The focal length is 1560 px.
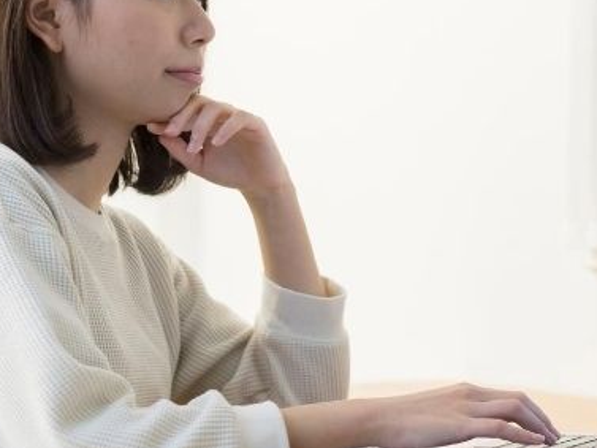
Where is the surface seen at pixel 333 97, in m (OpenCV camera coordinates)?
(0.07, -0.24, 2.92)

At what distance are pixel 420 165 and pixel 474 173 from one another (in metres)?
0.19

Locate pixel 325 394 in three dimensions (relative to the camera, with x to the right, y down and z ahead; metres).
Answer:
(0.03, 0.17, 1.52)

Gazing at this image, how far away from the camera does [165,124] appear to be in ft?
4.82

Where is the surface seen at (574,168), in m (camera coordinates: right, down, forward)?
(0.37, -0.07, 2.06)

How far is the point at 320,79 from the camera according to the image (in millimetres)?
2964

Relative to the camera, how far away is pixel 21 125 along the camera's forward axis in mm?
1345

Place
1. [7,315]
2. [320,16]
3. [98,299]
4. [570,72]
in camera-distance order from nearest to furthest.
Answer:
[7,315] → [98,299] → [570,72] → [320,16]

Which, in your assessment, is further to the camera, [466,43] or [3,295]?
[466,43]

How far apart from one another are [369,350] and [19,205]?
5.49ft

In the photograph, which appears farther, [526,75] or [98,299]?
[526,75]

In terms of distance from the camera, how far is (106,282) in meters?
1.37

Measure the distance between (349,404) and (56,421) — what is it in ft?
0.74

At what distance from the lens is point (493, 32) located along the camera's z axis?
237 centimetres

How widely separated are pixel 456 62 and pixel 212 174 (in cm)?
102

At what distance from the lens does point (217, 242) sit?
336cm

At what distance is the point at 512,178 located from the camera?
7.58 ft

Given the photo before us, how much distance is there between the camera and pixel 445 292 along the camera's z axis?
2532 millimetres

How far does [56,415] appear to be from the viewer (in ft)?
3.47

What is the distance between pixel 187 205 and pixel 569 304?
1.45 m

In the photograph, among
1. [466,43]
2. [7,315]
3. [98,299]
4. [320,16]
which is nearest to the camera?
[7,315]

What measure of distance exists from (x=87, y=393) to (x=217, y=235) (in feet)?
7.50
